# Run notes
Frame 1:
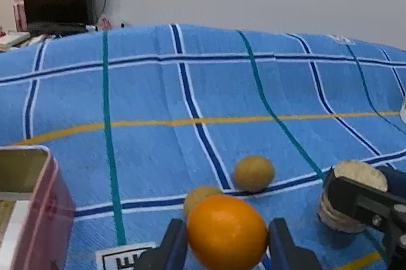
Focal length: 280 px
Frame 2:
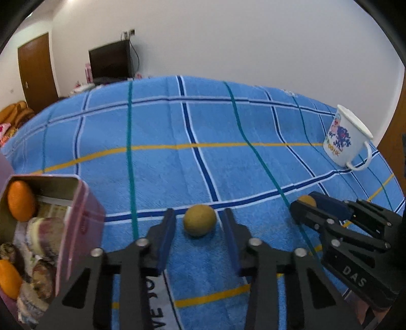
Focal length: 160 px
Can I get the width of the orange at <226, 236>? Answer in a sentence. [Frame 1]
From the image, the width of the orange at <226, 236> is estimated at 3.4 cm.
